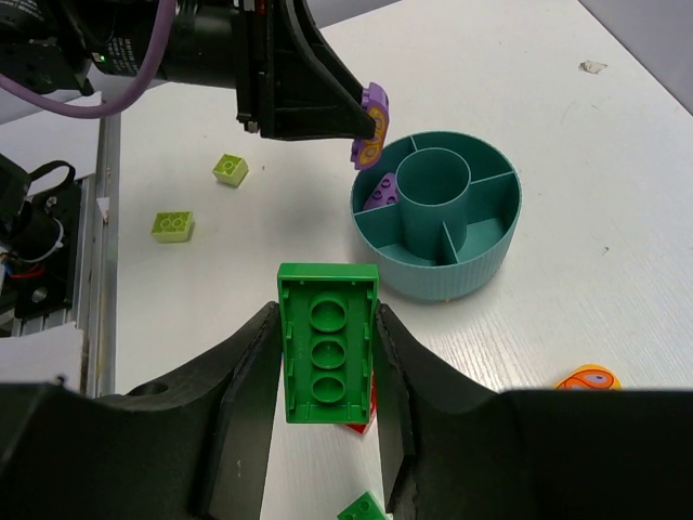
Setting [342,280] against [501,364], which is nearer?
[342,280]

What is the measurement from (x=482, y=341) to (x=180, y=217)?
1.241ft

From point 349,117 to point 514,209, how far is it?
0.542 feet

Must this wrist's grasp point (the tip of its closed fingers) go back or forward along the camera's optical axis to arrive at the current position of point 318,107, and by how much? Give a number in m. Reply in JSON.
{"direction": "forward", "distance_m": 0.161}

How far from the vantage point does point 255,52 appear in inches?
11.02

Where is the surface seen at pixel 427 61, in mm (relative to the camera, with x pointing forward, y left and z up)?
(595, -113, 290)

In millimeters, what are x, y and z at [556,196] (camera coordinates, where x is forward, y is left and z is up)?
(458, -227, 76)

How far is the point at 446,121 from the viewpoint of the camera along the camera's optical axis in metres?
0.536

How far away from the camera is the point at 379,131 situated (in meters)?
0.336

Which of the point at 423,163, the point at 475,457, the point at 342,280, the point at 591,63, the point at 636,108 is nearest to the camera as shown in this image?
the point at 475,457

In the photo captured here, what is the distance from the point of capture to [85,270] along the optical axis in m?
0.528

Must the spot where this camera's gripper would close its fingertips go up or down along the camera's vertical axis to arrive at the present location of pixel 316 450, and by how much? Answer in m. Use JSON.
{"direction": "down", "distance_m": 0.150}

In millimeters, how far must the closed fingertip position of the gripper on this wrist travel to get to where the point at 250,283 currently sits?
345

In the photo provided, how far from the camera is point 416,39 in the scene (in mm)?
622

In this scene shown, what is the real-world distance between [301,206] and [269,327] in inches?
16.13

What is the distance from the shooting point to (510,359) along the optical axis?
15.31 inches

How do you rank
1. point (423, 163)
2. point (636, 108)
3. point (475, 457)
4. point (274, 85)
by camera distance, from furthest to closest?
point (636, 108) > point (423, 163) > point (274, 85) > point (475, 457)

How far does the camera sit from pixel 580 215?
44.2 cm

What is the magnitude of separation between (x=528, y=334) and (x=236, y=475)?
0.367 meters

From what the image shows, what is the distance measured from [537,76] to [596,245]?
25.5cm

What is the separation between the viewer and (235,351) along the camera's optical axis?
98 millimetres

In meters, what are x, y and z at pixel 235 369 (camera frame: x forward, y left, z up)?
(0.088, 0.023, -0.022)

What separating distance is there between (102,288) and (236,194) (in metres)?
0.200

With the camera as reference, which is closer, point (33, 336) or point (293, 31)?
point (293, 31)

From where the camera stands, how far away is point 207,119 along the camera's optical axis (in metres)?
0.626

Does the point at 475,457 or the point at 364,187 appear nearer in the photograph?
the point at 475,457

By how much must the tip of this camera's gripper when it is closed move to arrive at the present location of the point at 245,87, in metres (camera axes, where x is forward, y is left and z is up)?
(0.142, 0.064, 0.140)
